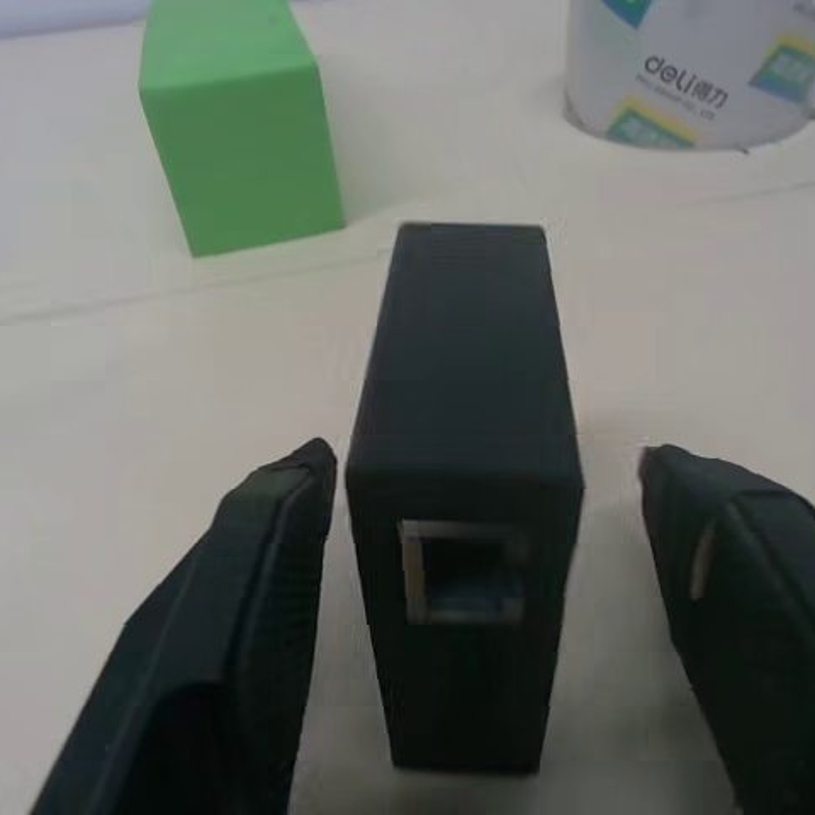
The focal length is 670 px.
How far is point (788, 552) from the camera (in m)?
0.067
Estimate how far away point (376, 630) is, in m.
0.077
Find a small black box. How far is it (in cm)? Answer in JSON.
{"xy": [462, 476], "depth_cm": 6.7}
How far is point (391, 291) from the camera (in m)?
0.093
